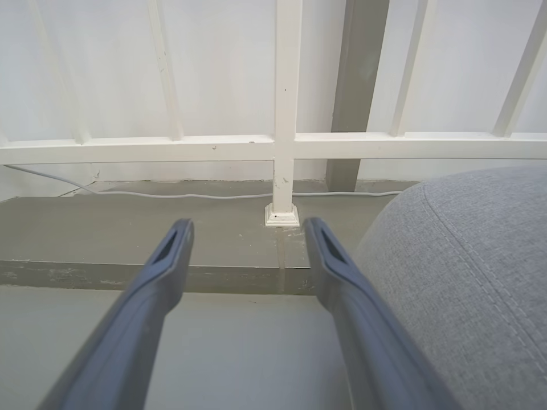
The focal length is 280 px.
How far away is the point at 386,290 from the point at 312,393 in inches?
10.10

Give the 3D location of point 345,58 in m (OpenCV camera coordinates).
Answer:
(0.157, -0.321, 0.630)

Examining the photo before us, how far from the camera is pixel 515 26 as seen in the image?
63.2cm

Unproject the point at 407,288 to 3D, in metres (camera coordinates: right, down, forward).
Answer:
(0.097, 0.061, 0.216)

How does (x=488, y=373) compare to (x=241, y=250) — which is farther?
(x=241, y=250)

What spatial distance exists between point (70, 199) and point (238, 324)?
57.3cm

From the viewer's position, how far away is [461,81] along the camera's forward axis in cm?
69.8

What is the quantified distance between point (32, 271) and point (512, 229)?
71.9 cm

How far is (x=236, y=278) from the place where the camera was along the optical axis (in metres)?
0.513

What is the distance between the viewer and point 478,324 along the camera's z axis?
161 millimetres

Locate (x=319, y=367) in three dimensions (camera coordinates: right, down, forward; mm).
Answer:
(68, 245, 430)

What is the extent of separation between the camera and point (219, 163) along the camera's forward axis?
0.788 m

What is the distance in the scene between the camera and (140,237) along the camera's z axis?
0.562 meters

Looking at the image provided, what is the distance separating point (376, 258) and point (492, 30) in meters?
0.683

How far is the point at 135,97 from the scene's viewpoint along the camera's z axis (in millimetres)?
706

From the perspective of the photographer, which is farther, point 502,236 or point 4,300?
point 4,300

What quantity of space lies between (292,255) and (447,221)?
1.091ft

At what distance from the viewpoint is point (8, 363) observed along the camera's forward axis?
1.291 ft

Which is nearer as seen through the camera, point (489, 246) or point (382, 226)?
point (489, 246)

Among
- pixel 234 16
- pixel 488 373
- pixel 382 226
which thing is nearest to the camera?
pixel 488 373

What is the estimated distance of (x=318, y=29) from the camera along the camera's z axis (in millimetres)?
650

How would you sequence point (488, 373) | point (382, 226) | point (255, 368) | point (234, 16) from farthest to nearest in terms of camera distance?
1. point (234, 16)
2. point (255, 368)
3. point (382, 226)
4. point (488, 373)

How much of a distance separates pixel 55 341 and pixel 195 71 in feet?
2.131
